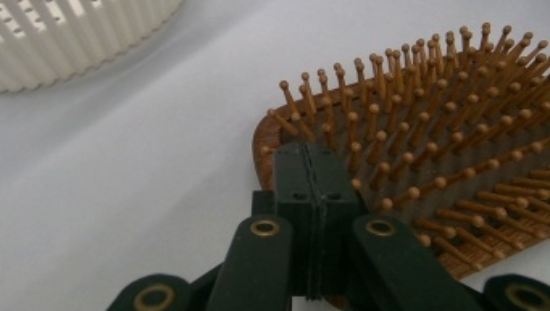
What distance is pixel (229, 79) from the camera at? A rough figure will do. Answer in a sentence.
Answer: The distance between the lens and pixel (229, 79) is 17 centimeters.
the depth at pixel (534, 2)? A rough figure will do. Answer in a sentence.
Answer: Pixel (534, 2) has a depth from the camera of 21 centimeters.
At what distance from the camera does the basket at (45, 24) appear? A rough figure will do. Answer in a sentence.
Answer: The basket at (45, 24) sits 14 centimeters from the camera.
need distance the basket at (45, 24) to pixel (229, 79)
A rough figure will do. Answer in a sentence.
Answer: The basket at (45, 24) and pixel (229, 79) sit about 8 centimeters from each other.
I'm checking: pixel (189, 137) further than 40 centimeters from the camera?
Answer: Nope.
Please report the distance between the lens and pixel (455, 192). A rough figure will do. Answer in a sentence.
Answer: Pixel (455, 192) sits 11 centimeters from the camera.
